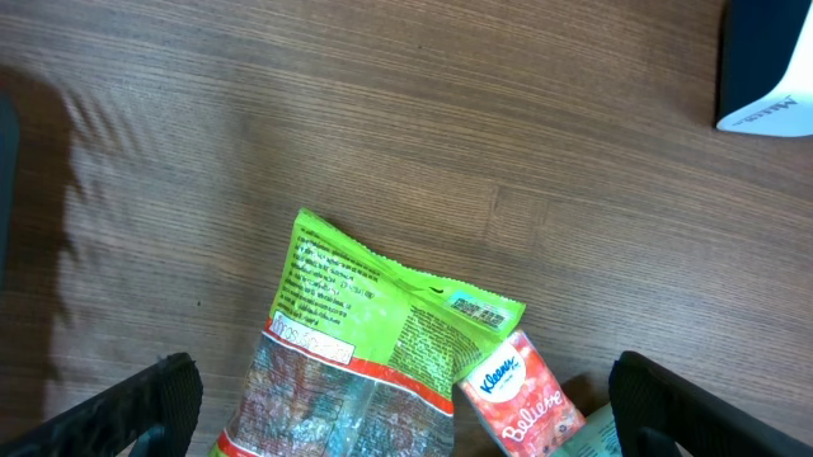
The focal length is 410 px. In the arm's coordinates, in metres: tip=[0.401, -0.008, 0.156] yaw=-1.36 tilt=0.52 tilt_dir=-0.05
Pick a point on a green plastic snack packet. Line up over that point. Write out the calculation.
Green plastic snack packet: pixel (379, 331)
Spot straight below the gripper: (369, 301)
Error right in the image ≈ 0.006 m
Error up in the image ≈ -0.017 m
Image right, in the arm's axes = (cos(yaw), sin(yaw)) = (cos(-1.36), sin(-1.36)) = (0.209, -0.978)
Image up, in the arm's axes = (-sin(yaw), cos(yaw)) = (0.978, 0.209)
Move = error right * image right + error up * image up = 0.006 * (0.209, -0.978) + (-0.017) * (0.978, 0.209) = (-0.015, -0.009) m
New position = tip + move = (0.401, -0.008) + (-0.015, -0.009) = (0.386, -0.017) m
Distance to move = sqrt((-0.015)^2 + (-0.009)^2) = 0.017 m
Lined up before the move (within 0.02 m)? 0.017 < 0.02, so yes
